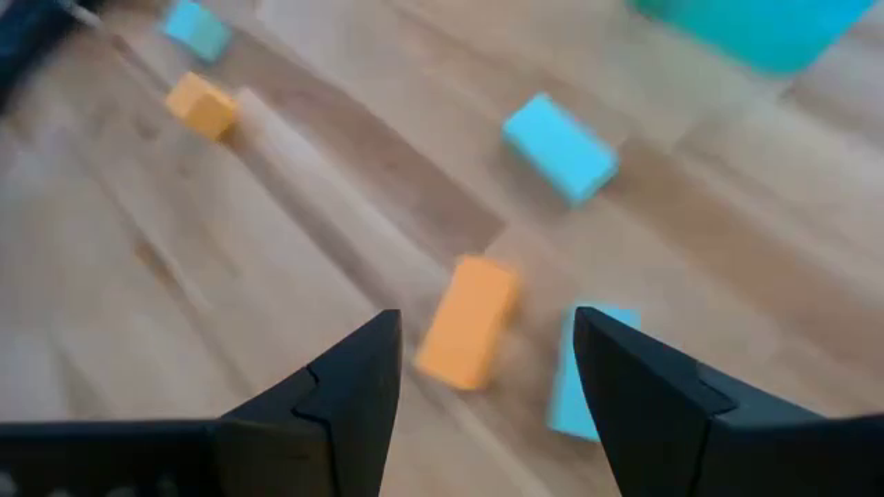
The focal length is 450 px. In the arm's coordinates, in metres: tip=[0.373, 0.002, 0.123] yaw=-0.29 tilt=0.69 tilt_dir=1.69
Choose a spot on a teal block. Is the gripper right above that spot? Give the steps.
Teal block: at (558, 145)
Spot straight below the gripper: (552, 350)
Error right in the image ≈ 0.012 m
Error up in the image ≈ 0.107 m
Image right, in the arm's axes = (cos(yaw), sin(yaw)) = (cos(-0.29), sin(-0.29)) = (0.958, -0.286)
Image up, in the arm's axes = (-sin(yaw), cos(yaw)) = (0.286, 0.958)
Move = error right × image right + error up × image up = 0.012 × (0.958, -0.286) + 0.107 × (0.286, 0.958) = (0.042, 0.099) m
New position = tip + move = (0.373, 0.002) + (0.042, 0.099) = (0.415, 0.101) m
Distance to move = √(0.042² + 0.099²) = 0.108 m
Lined up (within 0.02 m)? 0.108 ≥ 0.02, so no
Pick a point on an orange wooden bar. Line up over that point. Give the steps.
Orange wooden bar: at (467, 322)
Spot straight below the gripper: (552, 350)
Error right in the image ≈ -0.036 m
Error up in the image ≈ 0.012 m
Image right, in the arm's axes = (cos(yaw), sin(yaw)) = (cos(-0.29), sin(-0.29)) = (0.958, -0.286)
Image up, in the arm's axes = (-sin(yaw), cos(yaw)) = (0.286, 0.958)
Move = error right × image right + error up × image up = -0.036 × (0.958, -0.286) + 0.012 × (0.286, 0.958) = (-0.031, 0.022) m
New position = tip + move = (0.373, 0.002) + (-0.031, 0.022) = (0.342, 0.024) m
Distance to move = √((-0.031)² + 0.022²) = 0.038 m
Lined up before the move (within 0.02 m)? 0.038 ≥ 0.02, so no
